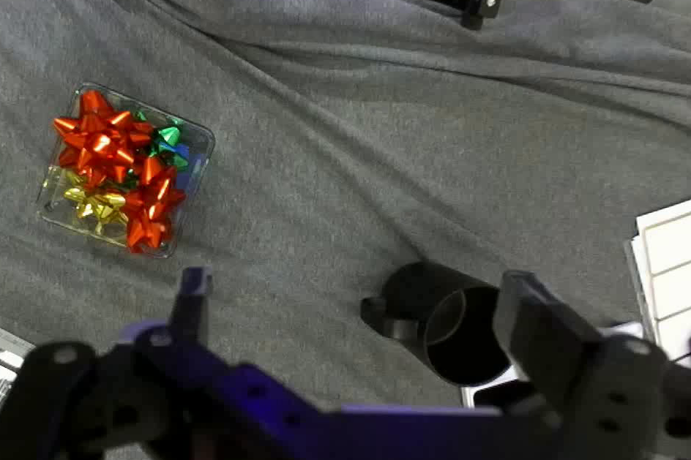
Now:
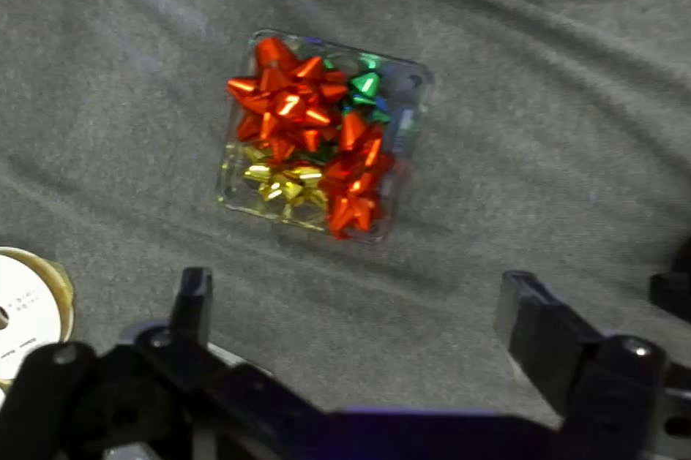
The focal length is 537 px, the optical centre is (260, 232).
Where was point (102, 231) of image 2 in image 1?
out of view
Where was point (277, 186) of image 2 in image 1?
[89, 206]
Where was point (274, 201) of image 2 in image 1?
[88, 219]
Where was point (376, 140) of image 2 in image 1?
[166, 180]
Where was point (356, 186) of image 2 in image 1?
[150, 212]
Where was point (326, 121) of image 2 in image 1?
[131, 160]
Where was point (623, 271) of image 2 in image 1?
[351, 295]
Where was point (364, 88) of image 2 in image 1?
[167, 138]
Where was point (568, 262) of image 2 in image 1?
[315, 286]
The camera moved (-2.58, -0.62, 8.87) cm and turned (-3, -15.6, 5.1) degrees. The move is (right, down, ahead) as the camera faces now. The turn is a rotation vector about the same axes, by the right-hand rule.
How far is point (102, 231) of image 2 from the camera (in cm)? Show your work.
Same point in image 1: out of view, so can't triangulate
Estimated depth ≈ 39.8 cm
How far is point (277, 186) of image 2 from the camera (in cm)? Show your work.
Same point in image 1: (89, 206)
Lens distortion: small
With the camera's turn undone = (89, 206) rotated by (3, 15.6, -5.1) degrees = (237, 188)
Disparity in x = 237 − 277 = -40 px
Pixels from centre = 237 − 260 = -23 px
Depth = (focal length × move right − pixels from centre × move ahead) / disparity = (537 × (-2.58) − (-23) × 8.87) / (-40) = (-1385.46 − (-204.01)) / (-40) = -1181.45 / (-40) = 29.5 cm
